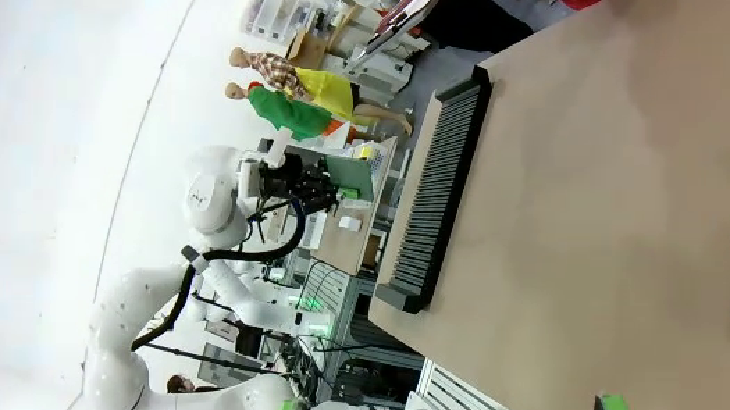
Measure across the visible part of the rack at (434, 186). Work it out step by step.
True size: about 47.6 cm
Edge pixels: (399, 308), (475, 68)
Size in the image = sqrt((475 - 399)^2 + (308 - 68)^2) = 252 px
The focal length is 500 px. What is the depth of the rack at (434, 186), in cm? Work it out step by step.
Distance from the camera = focal length * true size / size in the image = 500 * 47.6 / 252 = 94.4 cm
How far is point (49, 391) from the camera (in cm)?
405.6
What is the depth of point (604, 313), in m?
0.513
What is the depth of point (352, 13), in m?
4.477
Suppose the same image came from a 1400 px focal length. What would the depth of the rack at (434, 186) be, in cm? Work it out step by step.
Distance from the camera = focal length * true size / size in the image = 1400 * 47.6 / 252 = 264.4 cm
